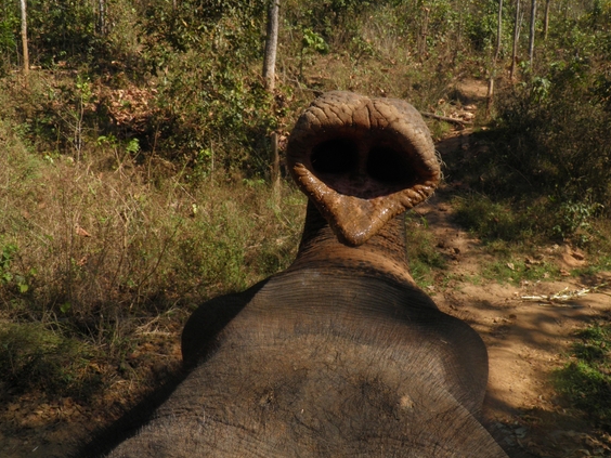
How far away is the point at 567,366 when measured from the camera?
4713mm

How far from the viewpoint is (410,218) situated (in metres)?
7.80

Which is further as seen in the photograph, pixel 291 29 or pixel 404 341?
pixel 291 29

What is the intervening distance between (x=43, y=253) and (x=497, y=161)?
638 cm

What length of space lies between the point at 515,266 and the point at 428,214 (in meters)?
1.50

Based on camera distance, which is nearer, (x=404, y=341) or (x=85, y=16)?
(x=404, y=341)

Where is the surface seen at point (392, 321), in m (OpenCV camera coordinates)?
(0.28, 0.29, 1.96)

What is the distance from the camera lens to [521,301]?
19.8 ft

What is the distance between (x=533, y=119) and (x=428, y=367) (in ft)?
25.9

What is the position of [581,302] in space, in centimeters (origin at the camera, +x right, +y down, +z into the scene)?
(262, 70, 586)

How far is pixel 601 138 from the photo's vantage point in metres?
7.94

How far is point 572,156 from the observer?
8.10 meters

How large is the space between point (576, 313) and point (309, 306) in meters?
4.38

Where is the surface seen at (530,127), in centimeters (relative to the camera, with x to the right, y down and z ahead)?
(323, -146, 885)

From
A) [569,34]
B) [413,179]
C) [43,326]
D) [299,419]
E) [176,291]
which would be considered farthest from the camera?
[569,34]

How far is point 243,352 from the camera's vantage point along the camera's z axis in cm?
174

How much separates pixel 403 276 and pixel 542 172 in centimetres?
666

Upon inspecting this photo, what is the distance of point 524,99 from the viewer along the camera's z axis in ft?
30.4

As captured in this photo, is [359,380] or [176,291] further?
[176,291]

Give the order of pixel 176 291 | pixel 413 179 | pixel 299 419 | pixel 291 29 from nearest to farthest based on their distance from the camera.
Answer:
pixel 299 419
pixel 413 179
pixel 176 291
pixel 291 29

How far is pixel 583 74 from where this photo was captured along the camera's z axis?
28.4 feet

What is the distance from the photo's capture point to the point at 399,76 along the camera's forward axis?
11.7 metres

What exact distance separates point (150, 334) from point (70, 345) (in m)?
0.61
